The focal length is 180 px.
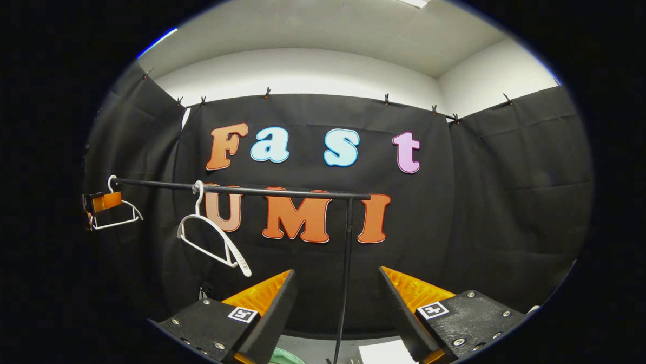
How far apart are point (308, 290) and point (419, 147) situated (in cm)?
134.6

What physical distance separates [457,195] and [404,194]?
18.05 inches

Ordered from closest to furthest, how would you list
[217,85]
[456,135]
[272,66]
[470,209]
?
[470,209], [456,135], [217,85], [272,66]

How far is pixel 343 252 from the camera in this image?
97.5 cm

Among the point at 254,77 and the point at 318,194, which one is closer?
the point at 318,194

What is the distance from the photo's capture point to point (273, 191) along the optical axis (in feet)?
1.42

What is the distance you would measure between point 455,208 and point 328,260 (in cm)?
99.1

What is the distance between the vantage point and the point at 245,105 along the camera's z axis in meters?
1.10

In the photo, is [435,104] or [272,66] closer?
[272,66]

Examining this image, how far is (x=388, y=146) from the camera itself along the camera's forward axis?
3.381ft

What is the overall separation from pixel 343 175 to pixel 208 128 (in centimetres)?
111.0

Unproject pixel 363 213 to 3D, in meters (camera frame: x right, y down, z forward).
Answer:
(0.239, 0.213, 0.989)

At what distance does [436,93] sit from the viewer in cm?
172.4

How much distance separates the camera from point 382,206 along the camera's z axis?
989 millimetres

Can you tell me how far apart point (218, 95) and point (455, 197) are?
2285mm

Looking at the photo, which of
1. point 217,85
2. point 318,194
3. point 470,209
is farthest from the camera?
point 217,85

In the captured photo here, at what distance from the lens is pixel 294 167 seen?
3.352ft

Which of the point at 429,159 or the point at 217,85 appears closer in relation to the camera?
the point at 429,159

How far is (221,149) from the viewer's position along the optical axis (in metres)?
1.03

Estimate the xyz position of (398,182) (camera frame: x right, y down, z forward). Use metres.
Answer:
(0.473, 0.003, 1.011)

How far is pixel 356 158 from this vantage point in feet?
3.37

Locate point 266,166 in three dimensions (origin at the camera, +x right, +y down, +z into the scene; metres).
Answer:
(-0.348, -0.113, 1.020)

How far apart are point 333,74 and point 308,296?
2.31m
